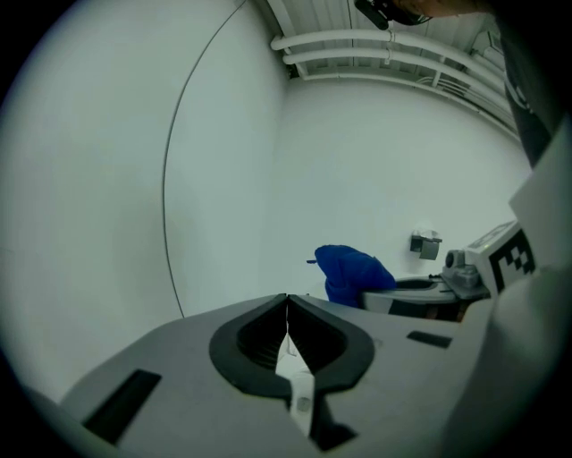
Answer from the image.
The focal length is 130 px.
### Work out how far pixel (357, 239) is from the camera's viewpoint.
79.4 cm.

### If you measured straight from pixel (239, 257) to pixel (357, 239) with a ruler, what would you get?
73.7 cm.

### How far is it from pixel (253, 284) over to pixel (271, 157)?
98.4 cm.

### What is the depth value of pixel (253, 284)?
97.2 cm.

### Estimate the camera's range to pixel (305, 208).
91.1 cm.

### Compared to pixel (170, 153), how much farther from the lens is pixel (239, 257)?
45.5 cm.

